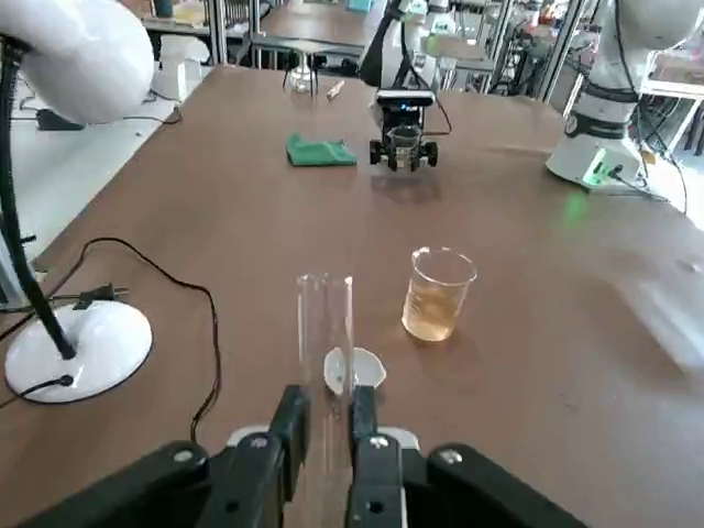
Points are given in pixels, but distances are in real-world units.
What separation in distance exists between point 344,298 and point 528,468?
14.91 inches

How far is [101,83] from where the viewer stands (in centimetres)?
35.7

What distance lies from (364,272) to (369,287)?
0.04 meters

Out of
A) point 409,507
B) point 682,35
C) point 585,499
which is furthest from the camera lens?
point 682,35

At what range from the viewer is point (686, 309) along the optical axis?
2.140 ft

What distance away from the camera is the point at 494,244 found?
74.1 cm

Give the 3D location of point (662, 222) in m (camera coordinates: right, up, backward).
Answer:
(0.644, 0.099, -0.882)

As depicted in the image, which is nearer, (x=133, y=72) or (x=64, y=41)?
(x=64, y=41)

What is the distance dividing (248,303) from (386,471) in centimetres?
48.7

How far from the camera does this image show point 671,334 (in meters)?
0.60

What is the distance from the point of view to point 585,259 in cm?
73.7

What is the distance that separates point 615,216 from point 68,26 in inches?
37.32

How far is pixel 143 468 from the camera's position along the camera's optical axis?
9.8 centimetres

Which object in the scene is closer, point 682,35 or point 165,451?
point 165,451

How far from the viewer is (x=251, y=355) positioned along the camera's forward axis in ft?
1.61

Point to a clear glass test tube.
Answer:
(325, 352)

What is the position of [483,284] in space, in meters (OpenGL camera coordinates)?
(0.196, -0.022, -0.647)

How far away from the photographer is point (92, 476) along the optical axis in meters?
0.37
